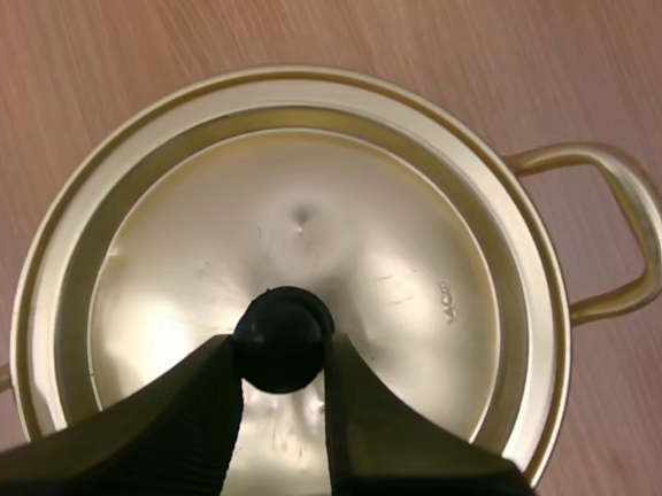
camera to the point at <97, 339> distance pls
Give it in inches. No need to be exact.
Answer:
~6 in
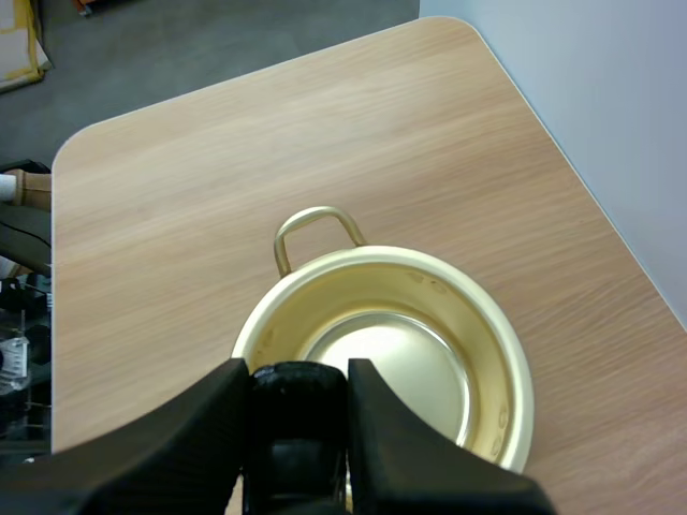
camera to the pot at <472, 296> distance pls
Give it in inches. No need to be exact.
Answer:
~9 in
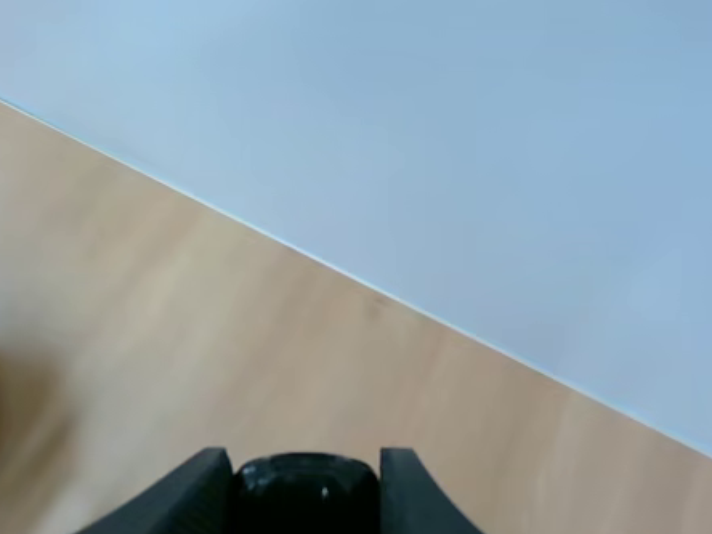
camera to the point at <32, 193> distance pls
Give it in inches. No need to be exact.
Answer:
~16 in
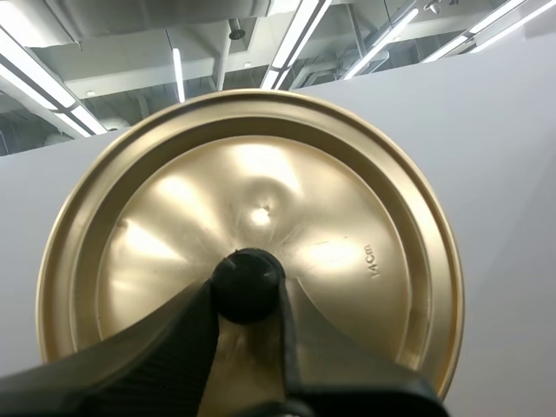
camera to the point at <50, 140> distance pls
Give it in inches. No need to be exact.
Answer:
~108 in
